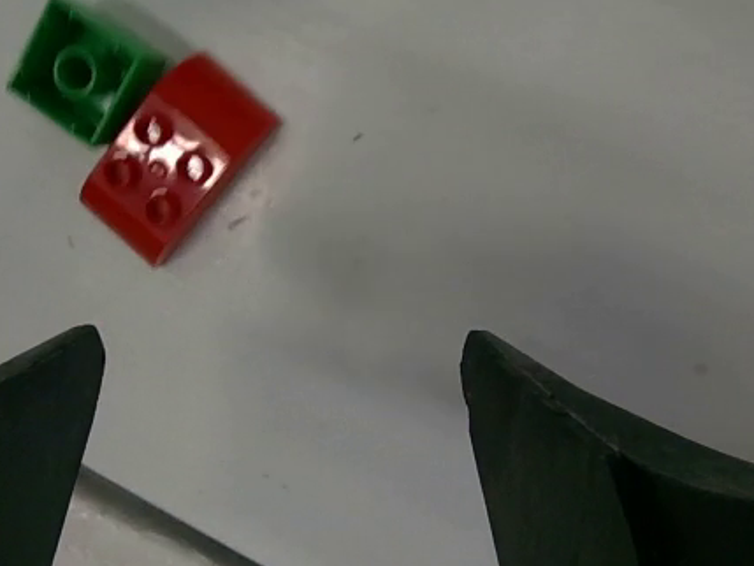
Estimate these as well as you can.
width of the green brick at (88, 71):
3.7 cm
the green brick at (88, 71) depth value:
20.8 cm
